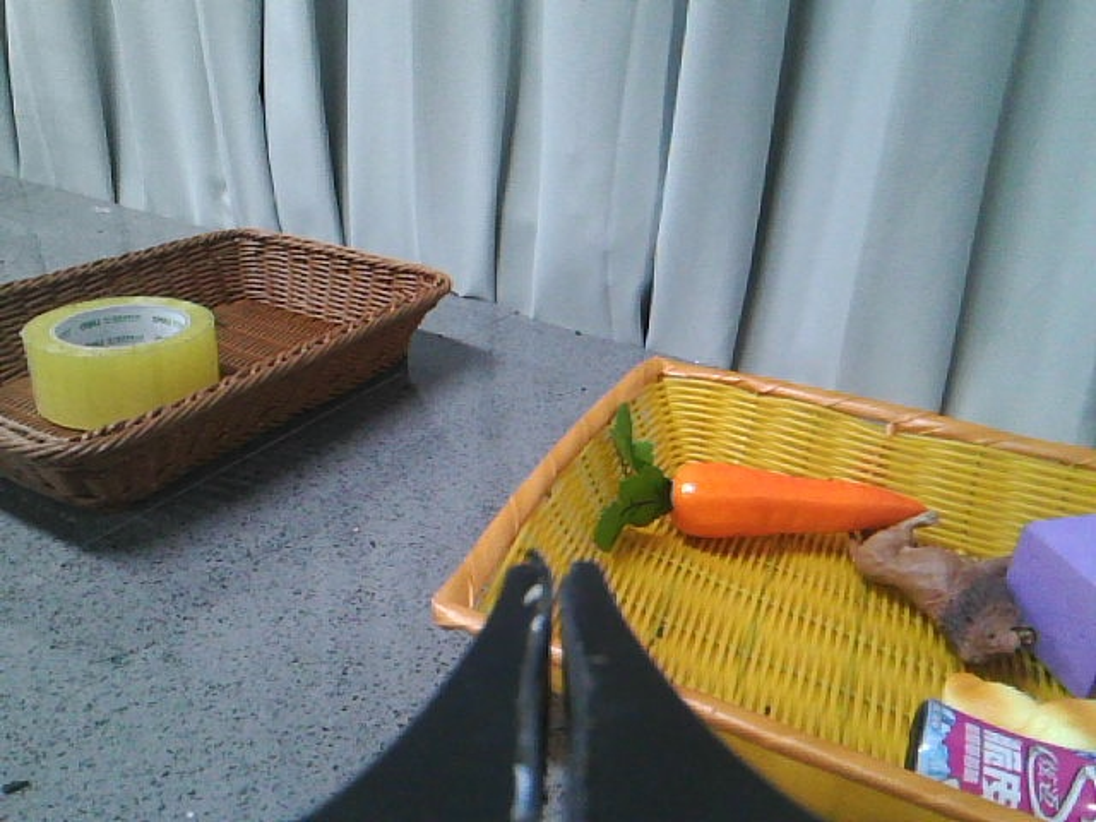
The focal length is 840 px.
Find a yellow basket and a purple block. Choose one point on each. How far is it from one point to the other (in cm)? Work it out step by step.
Yellow basket: pixel (809, 663), depth ≈ 38.8 cm
Purple block: pixel (1052, 572), depth ≈ 38.4 cm
Gap in the image plane ≈ 11.7 cm
Depth gap = 38.8 - 38.4 = 0.4 cm
Straight-line distance = sqrt(gap in the image plane^2 + depth gap^2) = sqrt(11.7^2 + 0.4^2) = 11.7 cm
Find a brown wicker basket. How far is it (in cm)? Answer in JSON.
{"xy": [314, 315], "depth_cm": 71.0}
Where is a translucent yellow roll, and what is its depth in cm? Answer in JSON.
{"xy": [115, 358], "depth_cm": 49.7}
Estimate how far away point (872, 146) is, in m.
0.593
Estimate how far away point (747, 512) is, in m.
0.448
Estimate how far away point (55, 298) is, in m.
0.604
